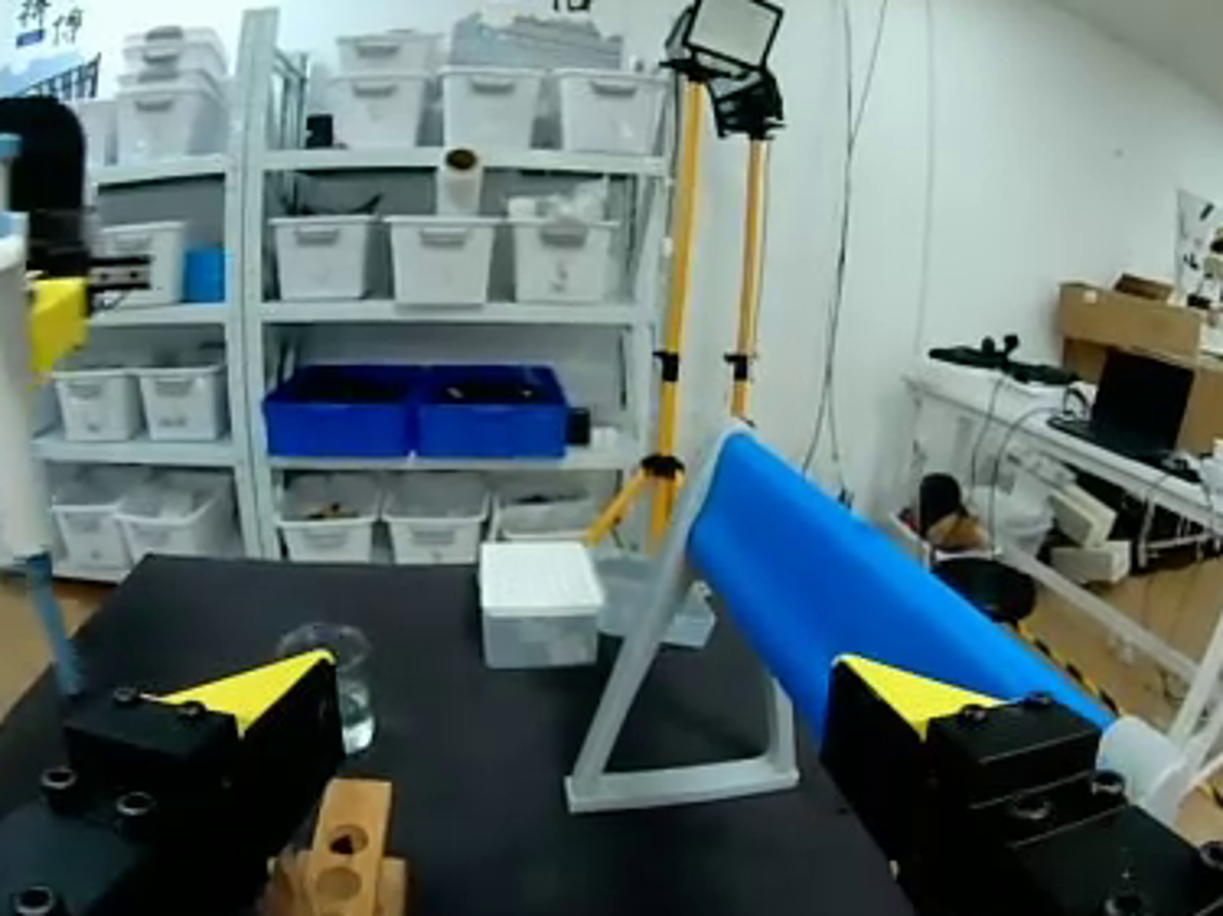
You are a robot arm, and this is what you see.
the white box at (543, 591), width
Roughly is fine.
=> Approximately 10 centimetres
